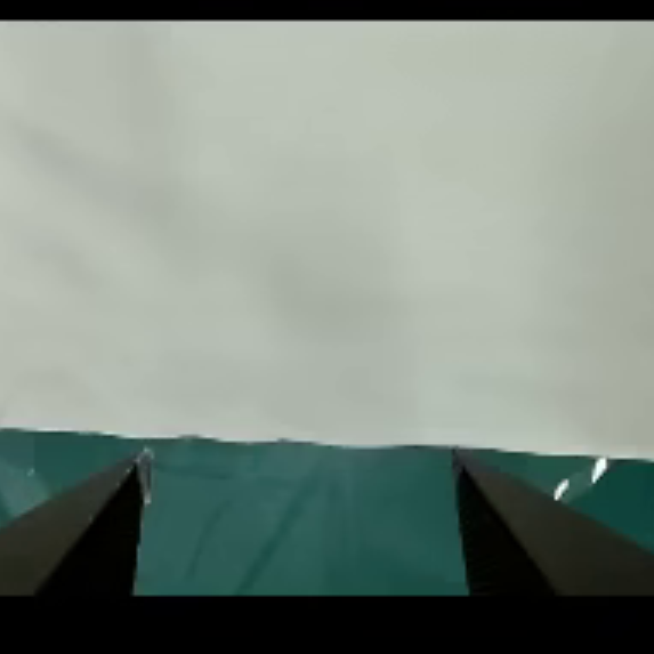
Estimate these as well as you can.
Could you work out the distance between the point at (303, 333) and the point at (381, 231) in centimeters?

About 4.6 centimeters

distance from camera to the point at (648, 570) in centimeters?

About 11.8 centimeters

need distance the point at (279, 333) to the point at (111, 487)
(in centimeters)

About 14.2 centimeters

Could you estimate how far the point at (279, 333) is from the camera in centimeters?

About 27.7 centimeters

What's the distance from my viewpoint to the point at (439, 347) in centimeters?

About 26.0 centimeters

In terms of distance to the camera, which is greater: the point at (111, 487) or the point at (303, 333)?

The point at (303, 333)

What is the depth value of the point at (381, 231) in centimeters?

About 25.5 centimeters

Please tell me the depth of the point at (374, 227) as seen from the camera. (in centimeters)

About 25.5 centimeters

